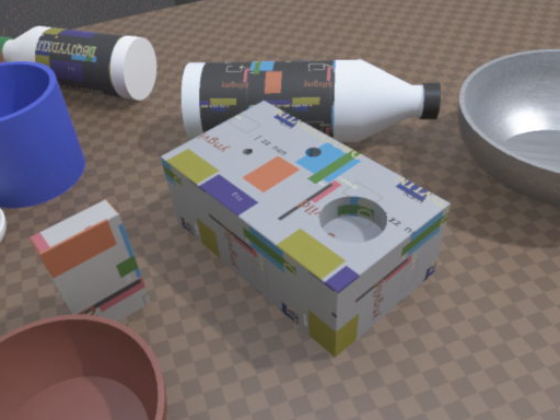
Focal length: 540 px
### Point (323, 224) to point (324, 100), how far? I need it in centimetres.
roughly 13.9 cm

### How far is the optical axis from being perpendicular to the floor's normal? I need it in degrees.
roughly 43 deg

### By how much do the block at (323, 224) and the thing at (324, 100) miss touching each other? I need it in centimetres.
roughly 1.2 cm

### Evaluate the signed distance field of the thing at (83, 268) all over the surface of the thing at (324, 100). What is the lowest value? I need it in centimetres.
roughly 15.1 cm

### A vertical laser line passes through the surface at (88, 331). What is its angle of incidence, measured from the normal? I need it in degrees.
roughly 81 deg

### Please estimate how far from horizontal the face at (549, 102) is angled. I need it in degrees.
roughly 43 deg

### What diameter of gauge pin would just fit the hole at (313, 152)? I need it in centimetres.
roughly 1.1 cm

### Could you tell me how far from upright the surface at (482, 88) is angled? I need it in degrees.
roughly 16 deg

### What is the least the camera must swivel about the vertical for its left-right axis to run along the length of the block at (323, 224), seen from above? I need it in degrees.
roughly 48 deg

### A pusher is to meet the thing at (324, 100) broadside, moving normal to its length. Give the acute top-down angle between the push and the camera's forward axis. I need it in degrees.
roughly 5 deg

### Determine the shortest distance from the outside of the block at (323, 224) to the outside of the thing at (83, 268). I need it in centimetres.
roughly 5.8 cm

